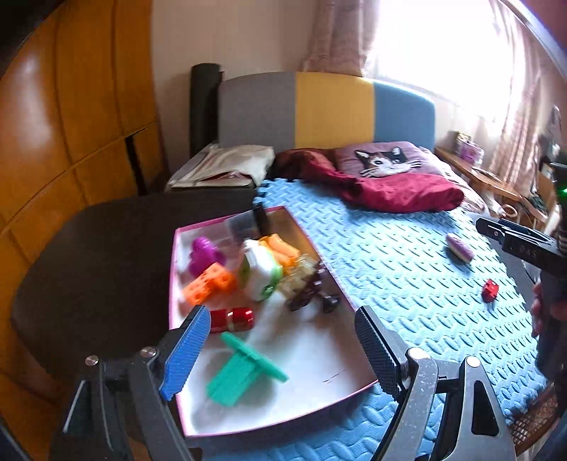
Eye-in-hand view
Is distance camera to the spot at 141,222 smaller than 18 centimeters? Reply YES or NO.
NO
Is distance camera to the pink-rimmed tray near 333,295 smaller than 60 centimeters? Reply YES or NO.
YES
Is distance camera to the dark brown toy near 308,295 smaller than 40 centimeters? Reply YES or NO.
YES
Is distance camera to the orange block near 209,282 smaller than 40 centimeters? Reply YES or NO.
YES
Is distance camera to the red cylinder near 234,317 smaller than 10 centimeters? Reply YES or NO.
NO
